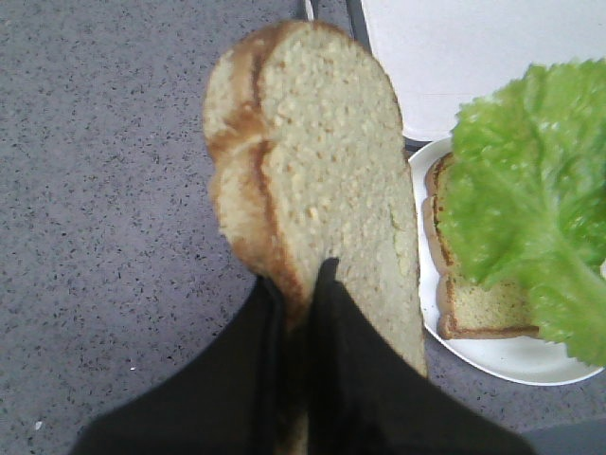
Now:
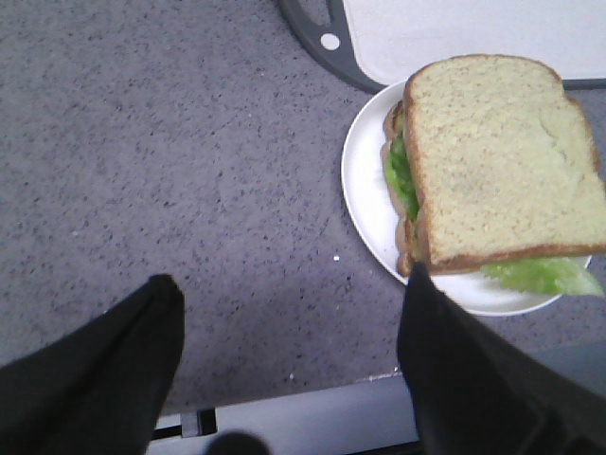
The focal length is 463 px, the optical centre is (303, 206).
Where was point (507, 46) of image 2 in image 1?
hidden
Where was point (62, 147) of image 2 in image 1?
[98, 196]
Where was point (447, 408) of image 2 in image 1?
on the gripper
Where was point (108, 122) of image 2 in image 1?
[143, 172]
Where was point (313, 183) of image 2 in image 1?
hidden
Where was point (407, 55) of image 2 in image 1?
[437, 111]
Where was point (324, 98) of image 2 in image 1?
hidden
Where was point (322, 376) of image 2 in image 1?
hidden
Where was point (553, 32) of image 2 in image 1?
hidden
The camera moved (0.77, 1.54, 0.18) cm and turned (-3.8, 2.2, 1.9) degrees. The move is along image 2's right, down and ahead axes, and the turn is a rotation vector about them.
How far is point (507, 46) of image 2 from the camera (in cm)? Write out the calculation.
Match in image 1: hidden, so can't triangulate
Estimated depth ≈ 39.3 cm
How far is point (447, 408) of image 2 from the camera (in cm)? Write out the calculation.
Match in image 1: it moves with the camera, so can't triangulate
Estimated depth ≈ 9.0 cm
